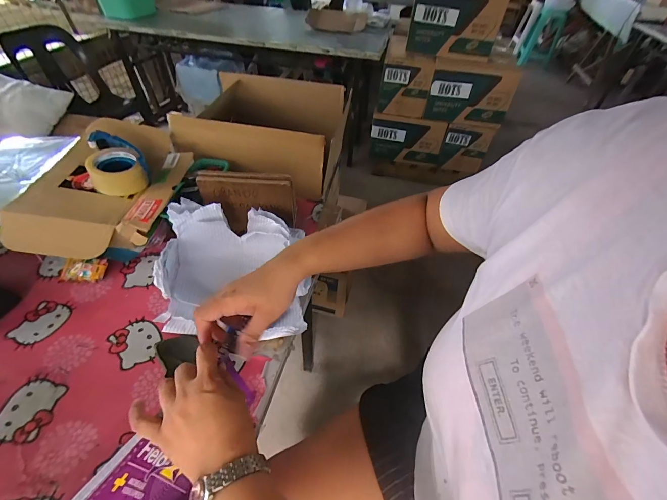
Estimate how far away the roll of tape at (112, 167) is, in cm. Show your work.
Opposite edges: (108, 133), (108, 195)
Actual size ≈ 13.4 cm
Size in pixels = 195 − 133 = 62 px
Focal length ≈ 310 px
Distance = focal length × actual size ÷ size in pixels = 310 × 13.4 ÷ 62 = 67.0 cm
